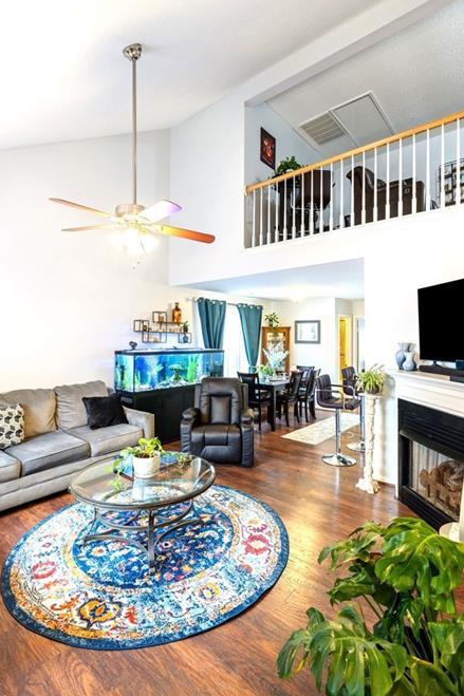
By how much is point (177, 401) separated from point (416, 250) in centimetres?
355

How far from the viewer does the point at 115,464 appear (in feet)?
9.27

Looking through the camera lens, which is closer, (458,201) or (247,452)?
(458,201)

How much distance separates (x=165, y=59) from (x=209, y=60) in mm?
636

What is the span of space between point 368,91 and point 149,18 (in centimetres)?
349

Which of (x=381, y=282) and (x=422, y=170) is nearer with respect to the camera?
(x=381, y=282)

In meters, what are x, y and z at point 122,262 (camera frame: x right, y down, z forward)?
(-1.61, -1.25, 5.06)

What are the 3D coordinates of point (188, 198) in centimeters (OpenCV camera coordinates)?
(-70, -238, 553)

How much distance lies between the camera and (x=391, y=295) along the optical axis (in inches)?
140

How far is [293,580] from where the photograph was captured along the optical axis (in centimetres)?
217

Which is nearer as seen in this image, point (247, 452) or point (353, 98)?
point (247, 452)

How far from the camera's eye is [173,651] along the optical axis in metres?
1.66

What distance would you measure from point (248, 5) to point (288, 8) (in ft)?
1.69

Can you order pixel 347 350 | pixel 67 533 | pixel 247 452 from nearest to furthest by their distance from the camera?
pixel 67 533, pixel 247 452, pixel 347 350

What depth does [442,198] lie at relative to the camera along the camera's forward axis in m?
3.17

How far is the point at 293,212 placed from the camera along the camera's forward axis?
4474 mm

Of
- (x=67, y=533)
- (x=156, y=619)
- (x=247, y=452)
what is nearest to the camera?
(x=156, y=619)

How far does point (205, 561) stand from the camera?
2307mm

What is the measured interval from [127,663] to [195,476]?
1.22 m

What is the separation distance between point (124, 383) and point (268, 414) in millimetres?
2492

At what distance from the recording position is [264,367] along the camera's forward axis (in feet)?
20.7

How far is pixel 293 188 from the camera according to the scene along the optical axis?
4.58 metres

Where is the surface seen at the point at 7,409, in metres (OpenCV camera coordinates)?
(-2.23, 0.61, 3.41)
